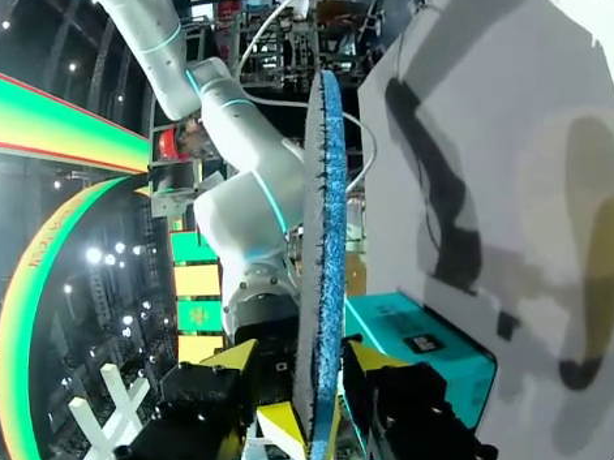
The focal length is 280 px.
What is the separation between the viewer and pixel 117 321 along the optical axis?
4.547m

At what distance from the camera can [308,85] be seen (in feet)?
7.533

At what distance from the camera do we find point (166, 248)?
6146 mm

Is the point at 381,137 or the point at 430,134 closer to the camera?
the point at 430,134

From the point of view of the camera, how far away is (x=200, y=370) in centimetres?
7.9

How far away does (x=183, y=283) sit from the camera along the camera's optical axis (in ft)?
20.370

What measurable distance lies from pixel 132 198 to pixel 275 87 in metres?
4.681

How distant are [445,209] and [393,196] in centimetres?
23.3

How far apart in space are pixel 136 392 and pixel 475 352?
6.136 m

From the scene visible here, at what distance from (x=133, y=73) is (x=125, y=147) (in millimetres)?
1903

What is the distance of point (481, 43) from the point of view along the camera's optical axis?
26.4cm

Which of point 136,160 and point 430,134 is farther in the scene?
point 136,160

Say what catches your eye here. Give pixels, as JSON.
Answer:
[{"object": "insole", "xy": [323, 192]}]

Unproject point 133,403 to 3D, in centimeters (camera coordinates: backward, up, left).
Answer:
(-384.6, -335.9, 348.3)

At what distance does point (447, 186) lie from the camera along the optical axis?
1.385 feet

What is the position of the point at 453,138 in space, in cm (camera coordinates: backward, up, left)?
(-39.1, 15.3, -23.8)

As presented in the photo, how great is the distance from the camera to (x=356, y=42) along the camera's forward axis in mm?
2365

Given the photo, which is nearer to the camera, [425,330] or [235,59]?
[425,330]
